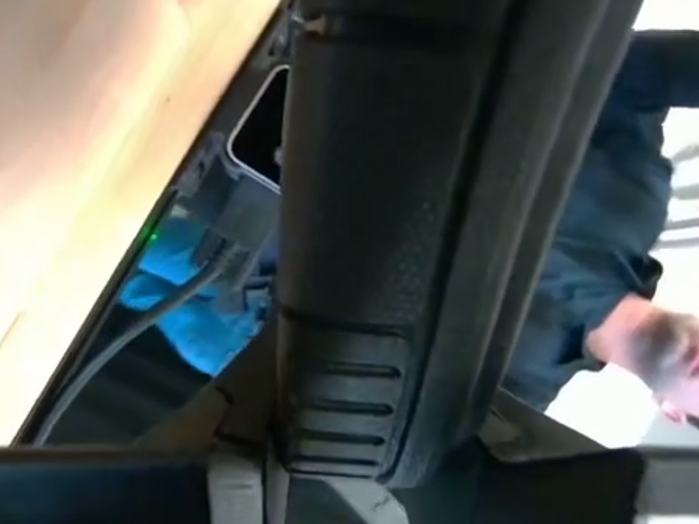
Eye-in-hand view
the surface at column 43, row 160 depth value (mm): 98
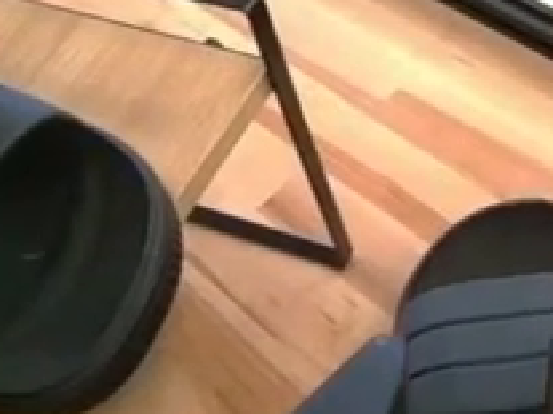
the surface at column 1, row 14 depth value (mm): 402
